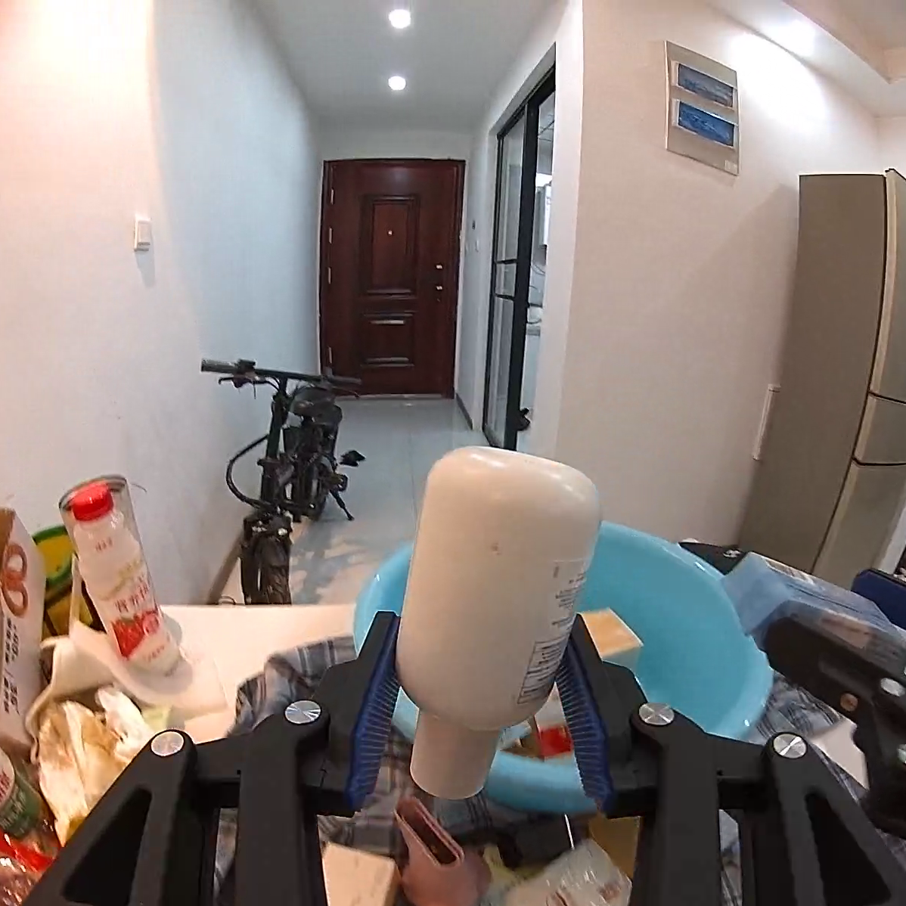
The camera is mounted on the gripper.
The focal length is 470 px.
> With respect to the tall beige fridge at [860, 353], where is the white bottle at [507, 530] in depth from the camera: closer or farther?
closer
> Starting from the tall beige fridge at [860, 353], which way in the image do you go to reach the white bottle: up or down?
down
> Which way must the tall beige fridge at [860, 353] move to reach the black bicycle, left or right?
left
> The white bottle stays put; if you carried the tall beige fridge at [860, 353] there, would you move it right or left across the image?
left
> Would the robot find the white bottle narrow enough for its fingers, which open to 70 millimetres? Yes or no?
yes
